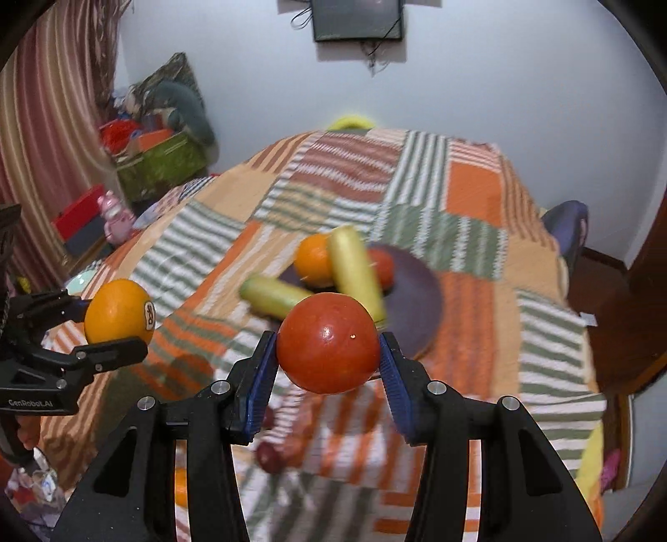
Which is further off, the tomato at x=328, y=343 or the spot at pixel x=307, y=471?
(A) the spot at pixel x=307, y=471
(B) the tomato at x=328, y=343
A
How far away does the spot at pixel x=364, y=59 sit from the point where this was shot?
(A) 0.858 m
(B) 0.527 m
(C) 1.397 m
A
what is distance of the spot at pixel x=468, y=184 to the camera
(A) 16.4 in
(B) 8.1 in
A
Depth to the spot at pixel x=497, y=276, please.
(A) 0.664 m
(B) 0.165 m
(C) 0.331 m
C
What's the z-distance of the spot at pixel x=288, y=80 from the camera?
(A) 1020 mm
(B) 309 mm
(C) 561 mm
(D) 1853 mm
A
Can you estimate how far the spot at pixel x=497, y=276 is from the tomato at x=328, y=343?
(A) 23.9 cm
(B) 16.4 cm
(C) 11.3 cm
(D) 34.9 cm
D
